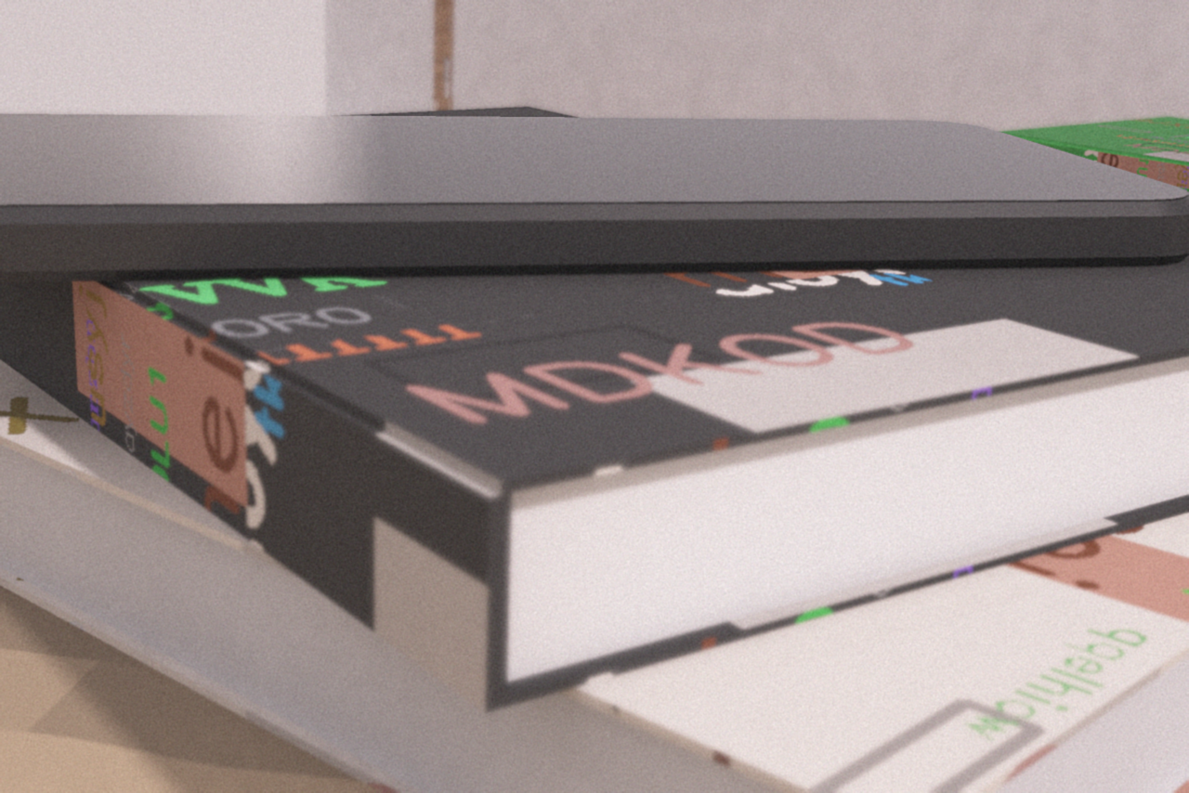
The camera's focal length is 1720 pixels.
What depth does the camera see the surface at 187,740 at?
6.5 inches
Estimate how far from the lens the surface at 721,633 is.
5.7 inches
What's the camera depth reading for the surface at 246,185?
7.7 inches
